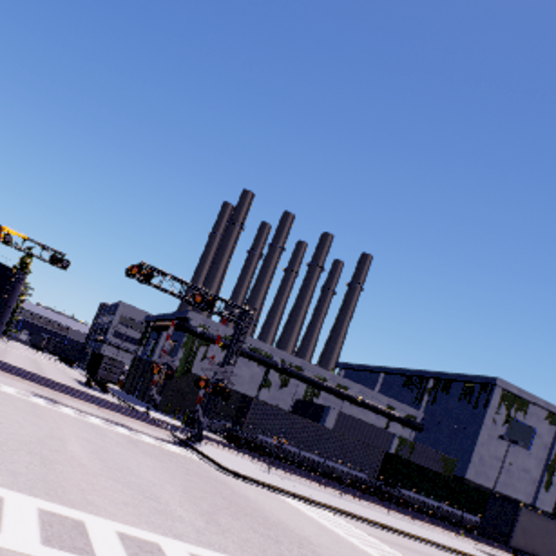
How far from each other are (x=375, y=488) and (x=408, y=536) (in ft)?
67.0

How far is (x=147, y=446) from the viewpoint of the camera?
2409 cm

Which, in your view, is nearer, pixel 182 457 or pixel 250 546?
pixel 250 546

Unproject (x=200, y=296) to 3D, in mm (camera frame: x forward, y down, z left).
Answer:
(34447, 1323, 4777)

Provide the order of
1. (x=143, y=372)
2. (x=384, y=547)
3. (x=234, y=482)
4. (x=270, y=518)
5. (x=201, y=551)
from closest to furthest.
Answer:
(x=201, y=551)
(x=270, y=518)
(x=384, y=547)
(x=234, y=482)
(x=143, y=372)

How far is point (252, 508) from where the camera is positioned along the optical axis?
18.3 metres

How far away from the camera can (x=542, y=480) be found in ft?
207

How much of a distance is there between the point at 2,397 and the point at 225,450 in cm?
1791

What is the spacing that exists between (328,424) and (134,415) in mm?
24287

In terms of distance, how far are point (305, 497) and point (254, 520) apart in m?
11.2

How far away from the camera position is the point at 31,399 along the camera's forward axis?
80.7 feet

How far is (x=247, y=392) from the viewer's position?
61.0 m

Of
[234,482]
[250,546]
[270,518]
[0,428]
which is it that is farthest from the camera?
[234,482]

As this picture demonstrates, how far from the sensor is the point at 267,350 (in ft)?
201

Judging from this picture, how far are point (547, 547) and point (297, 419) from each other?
18142mm

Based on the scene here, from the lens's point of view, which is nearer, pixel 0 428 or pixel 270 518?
pixel 0 428

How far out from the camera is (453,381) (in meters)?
67.3

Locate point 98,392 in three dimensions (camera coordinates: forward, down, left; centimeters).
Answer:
(5336, 1126, 1740)

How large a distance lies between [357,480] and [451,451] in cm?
1918

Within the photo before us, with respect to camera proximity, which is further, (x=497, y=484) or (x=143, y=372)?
(x=143, y=372)

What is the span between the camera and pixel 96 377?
54.1 m

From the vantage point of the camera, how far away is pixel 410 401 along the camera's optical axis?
72.5 metres

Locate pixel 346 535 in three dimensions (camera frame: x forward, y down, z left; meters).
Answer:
(20.86, 9.68, -2.52)
